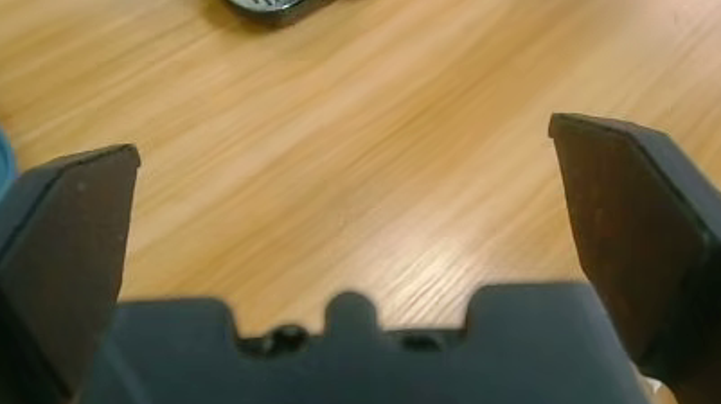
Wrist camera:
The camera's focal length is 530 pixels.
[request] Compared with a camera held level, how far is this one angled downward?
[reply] about 66 deg
